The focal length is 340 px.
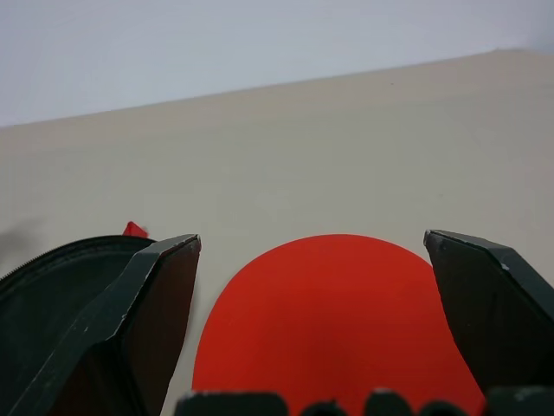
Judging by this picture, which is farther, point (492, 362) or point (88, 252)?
point (88, 252)

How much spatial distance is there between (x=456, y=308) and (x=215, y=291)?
6.66 inches

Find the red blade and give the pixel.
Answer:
[328, 329]

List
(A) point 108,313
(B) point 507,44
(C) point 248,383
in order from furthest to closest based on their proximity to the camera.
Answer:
1. (B) point 507,44
2. (C) point 248,383
3. (A) point 108,313

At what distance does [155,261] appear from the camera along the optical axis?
73 mm

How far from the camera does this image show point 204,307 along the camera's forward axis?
0.719ft

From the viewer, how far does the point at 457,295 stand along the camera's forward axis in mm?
84

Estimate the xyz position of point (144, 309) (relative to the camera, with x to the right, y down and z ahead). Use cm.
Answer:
(-2.4, 1.9, 6.4)

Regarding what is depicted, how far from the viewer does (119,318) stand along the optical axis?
5.9 centimetres

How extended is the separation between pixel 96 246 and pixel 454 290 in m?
0.259

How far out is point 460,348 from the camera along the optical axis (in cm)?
8.2

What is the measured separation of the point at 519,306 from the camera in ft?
0.209

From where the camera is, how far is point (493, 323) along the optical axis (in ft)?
0.231

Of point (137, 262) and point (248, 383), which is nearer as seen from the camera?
point (137, 262)

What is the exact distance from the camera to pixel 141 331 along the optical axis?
0.205 ft

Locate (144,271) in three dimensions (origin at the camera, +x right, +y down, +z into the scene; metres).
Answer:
(-0.026, 0.013, 0.070)

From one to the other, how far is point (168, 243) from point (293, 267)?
0.449ft

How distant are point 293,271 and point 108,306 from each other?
0.522 ft
